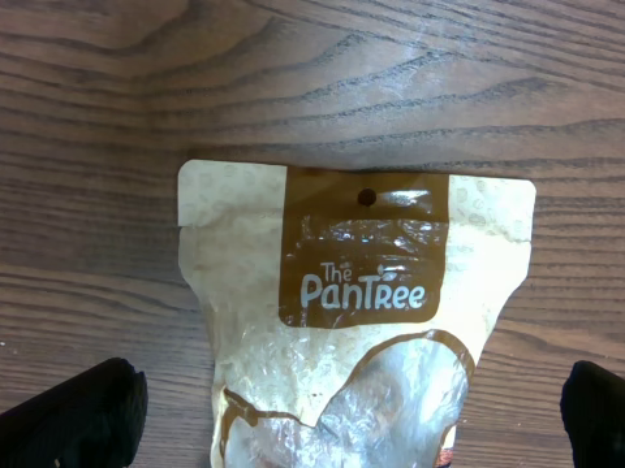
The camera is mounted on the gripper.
6.5 inches forward along the gripper axis — would that still leave it short of the packet at (354, 271)?
Nope
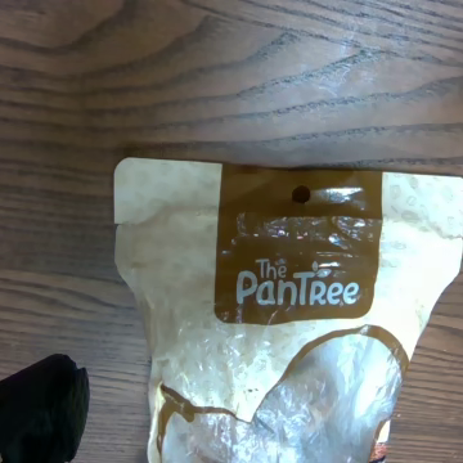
2 inches forward along the gripper axis — would that still leave it short of the packet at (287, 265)?
Yep
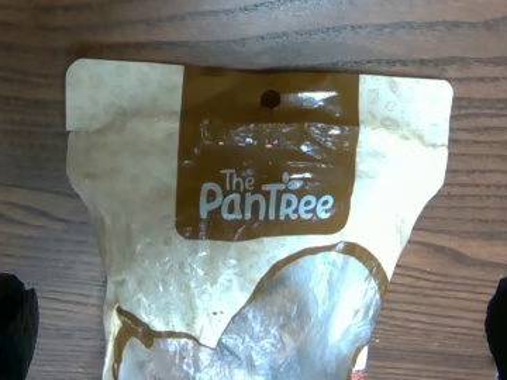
7.7 inches forward along the gripper axis — would that still leave it short of the packet at (255, 176)?
Nope
